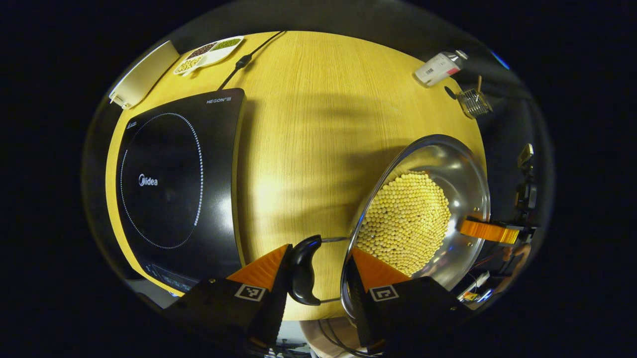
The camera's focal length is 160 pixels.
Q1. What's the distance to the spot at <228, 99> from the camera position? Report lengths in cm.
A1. Close to 11.7 cm.

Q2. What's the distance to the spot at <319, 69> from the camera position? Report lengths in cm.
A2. Close to 16.6 cm.

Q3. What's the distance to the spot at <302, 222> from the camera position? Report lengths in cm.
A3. Close to 15.8 cm.

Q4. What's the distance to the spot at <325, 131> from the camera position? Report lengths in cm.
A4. Close to 16.5 cm.

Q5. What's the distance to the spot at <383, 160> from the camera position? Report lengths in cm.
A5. Close to 17.7 cm.

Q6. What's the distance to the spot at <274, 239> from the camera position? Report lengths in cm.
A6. Close to 15.2 cm.

